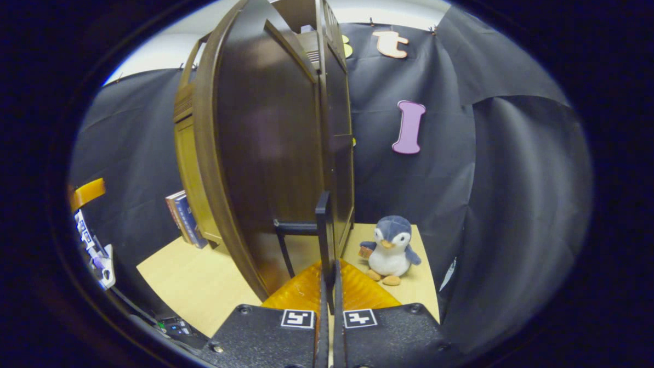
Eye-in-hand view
Is the gap between the camera and the plush penguin at (390, 250) smaller than 7 in? (Y/N)

N

distance camera the door at (267, 156)

Looks like 5.7 in.

the surface at (456, 241) vs the surface at (259, 121), which is further away

I'd go with the surface at (456, 241).

Tell me how much more distant the surface at (478, 170) is than the surface at (341, 216).

I'd say 5.1 in.

What's the distance from my viewpoint to the surface at (390, 205)?

33.8 in from the camera.

What's the camera-distance offset of the surface at (459, 115) beyond the surface at (195, 209)?

4.1 in behind.

